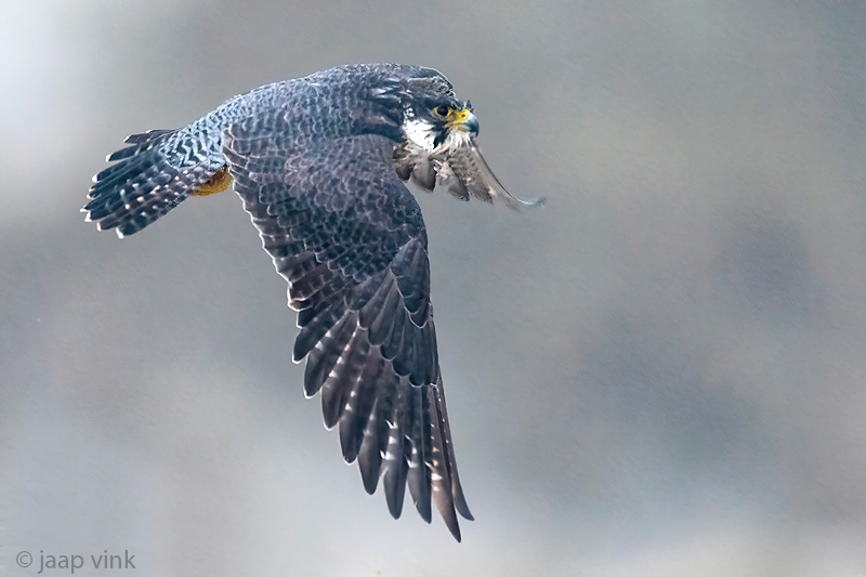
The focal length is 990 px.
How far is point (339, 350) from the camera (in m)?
0.896
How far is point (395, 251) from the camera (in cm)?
89.6
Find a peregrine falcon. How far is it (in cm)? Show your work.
Location: (336, 243)
Edges: (264, 87), (459, 538)
Apparent size = √((459 − 264)² + (538 − 87)²) = 491 px
Real size ≈ 45.0 cm
Distance = focal length × real size / apparent size = 990 × 45.0 / 491 = 90.7 cm
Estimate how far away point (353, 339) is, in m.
0.898
